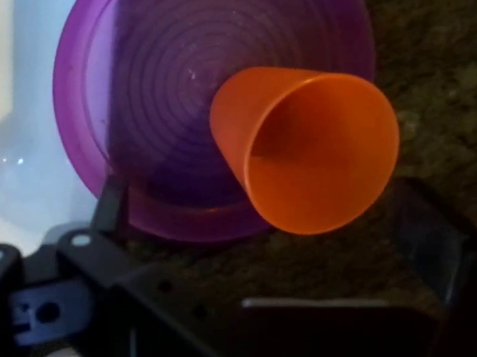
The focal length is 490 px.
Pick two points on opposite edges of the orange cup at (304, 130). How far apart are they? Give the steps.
Actual span ≈ 7.6 cm
Edge pixels: (294, 232), (310, 70)
Apparent span = √((310 - 294)² + (232 - 70)²) = 163 px
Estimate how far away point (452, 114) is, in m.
0.338
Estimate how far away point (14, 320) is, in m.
0.108
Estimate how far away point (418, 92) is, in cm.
32.8
